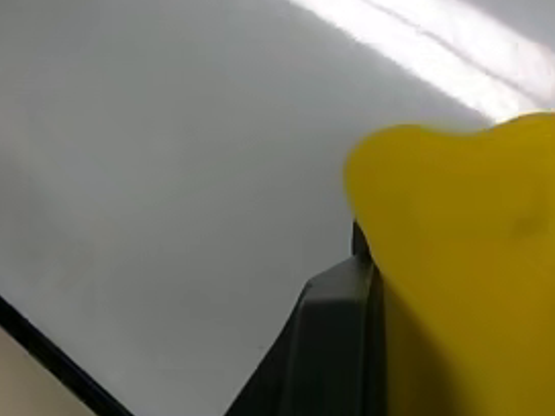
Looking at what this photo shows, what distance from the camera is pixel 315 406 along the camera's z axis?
0.226 feet

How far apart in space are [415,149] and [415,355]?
2.5 centimetres

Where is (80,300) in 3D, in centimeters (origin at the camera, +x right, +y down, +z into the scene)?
(-3.1, 1.5, 13.6)

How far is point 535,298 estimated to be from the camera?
0.088 metres

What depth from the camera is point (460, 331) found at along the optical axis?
89 millimetres

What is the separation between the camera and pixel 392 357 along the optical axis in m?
0.088

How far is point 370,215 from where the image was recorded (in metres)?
0.096

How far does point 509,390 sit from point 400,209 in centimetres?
2.5

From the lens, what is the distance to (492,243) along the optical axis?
0.092 m

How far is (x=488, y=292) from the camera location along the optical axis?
0.090 metres

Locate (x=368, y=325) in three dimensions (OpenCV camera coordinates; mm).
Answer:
(9, 11, 78)

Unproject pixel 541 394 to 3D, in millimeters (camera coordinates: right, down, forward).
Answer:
(29, 20, 84)

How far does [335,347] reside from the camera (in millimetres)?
74

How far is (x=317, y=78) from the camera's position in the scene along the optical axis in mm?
134
